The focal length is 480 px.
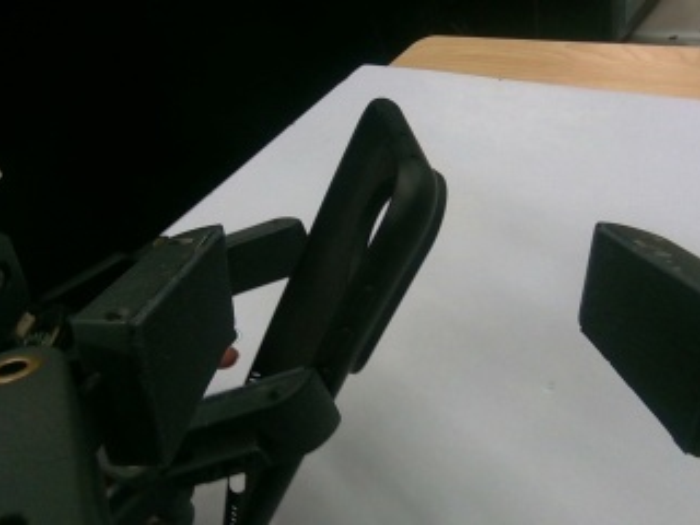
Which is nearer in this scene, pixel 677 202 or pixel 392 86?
pixel 677 202

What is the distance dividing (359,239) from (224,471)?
8.6 cm

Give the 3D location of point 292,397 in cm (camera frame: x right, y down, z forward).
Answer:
(-1.4, 3.2, 11.3)

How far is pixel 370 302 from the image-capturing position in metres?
0.113

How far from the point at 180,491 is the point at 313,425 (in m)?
0.036

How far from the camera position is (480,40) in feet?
1.836

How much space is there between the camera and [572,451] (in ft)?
0.715

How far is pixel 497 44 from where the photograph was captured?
53.8 centimetres

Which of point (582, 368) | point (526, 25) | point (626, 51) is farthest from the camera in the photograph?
point (526, 25)

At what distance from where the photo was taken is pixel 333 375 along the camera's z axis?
0.403 ft

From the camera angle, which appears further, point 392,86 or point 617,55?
point 392,86

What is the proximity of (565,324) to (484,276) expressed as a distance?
2.40 inches

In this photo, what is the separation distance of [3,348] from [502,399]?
0.216 meters

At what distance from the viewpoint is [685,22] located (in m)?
1.461

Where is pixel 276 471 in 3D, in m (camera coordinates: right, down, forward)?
(-0.020, 0.057, 0.129)

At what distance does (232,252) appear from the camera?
192 millimetres

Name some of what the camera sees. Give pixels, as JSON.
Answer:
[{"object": "case", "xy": [370, 252]}]

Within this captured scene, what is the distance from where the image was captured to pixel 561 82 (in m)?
0.441
